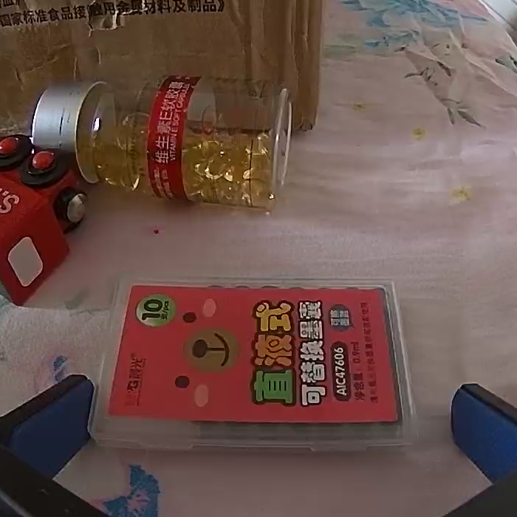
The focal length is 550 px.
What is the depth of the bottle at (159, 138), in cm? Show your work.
True size: about 4.2 cm
Endpoints: (154, 194), (166, 77)
Apparent size = sqrt((166 - 154)^2 + (194 - 77)^2) = 118 px
Depth = focal length * true size / apparent size = 550 * 4.2 / 118 = 19.6 cm
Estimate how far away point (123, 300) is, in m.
0.18
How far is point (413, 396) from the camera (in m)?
0.15
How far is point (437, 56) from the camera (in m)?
0.29
